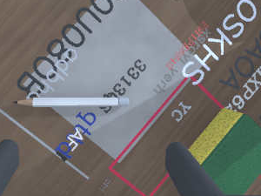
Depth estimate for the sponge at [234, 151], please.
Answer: The estimated depth of the sponge at [234, 151] from the camera is 29.8 cm.
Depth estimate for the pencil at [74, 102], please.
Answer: The estimated depth of the pencil at [74, 102] from the camera is 26.7 cm.
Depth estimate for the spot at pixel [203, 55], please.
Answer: The estimated depth of the spot at pixel [203, 55] from the camera is 31.3 cm.
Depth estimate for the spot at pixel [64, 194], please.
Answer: The estimated depth of the spot at pixel [64, 194] from the camera is 28.8 cm.
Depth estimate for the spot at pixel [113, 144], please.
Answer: The estimated depth of the spot at pixel [113, 144] from the camera is 29.7 cm.
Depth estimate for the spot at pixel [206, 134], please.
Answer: The estimated depth of the spot at pixel [206, 134] from the camera is 31.9 cm.
